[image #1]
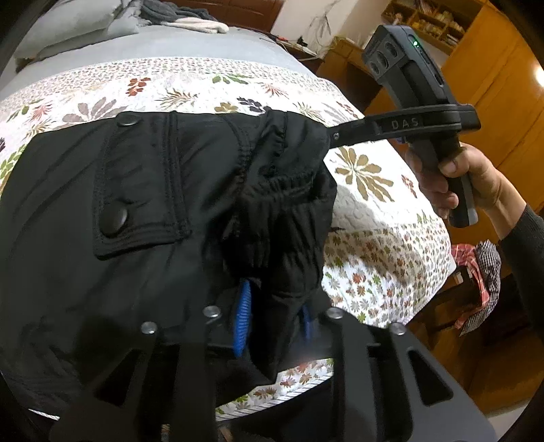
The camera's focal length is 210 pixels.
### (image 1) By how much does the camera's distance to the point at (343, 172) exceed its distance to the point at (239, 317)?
about 0.252 meters

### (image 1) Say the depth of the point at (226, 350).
about 0.062 meters

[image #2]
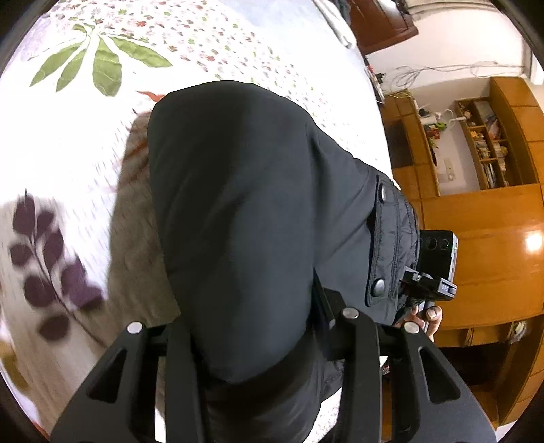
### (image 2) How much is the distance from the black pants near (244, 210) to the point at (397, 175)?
about 2.026 meters

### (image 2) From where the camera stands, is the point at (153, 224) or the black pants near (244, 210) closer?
the black pants near (244, 210)

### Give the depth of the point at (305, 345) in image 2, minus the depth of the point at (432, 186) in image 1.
-0.073 meters

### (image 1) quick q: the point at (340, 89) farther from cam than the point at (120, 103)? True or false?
true

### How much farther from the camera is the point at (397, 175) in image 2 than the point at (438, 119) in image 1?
1.574 meters

